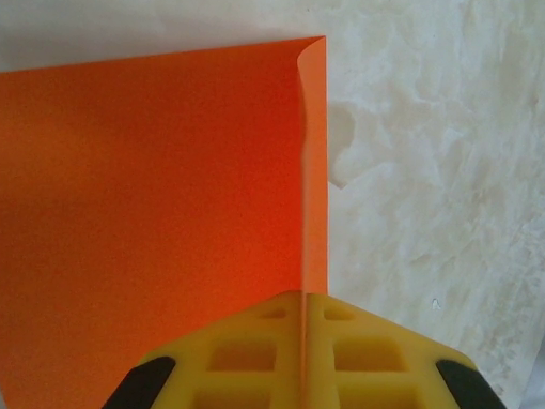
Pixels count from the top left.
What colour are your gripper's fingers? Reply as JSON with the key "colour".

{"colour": "yellow"}

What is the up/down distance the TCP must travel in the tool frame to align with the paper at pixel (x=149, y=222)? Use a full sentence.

From the hand camera's perspective, the paper at pixel (x=149, y=222) is offset from the gripper centerline by 1.7 cm up.

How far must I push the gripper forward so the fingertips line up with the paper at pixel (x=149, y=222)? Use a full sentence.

In the pointing direction, the distance still to close between the jaws and the paper at pixel (x=149, y=222) is 1.1 cm.

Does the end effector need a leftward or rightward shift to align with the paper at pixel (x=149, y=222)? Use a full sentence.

Aligning the TCP with the paper at pixel (x=149, y=222) requires a shift to the left.

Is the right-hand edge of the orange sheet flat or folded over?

Folded over

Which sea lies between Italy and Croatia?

The Adriatic Sea lies between Italy and Croatia.

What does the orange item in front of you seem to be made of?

Paper or thin card

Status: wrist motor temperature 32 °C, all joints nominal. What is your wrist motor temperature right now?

32 °C

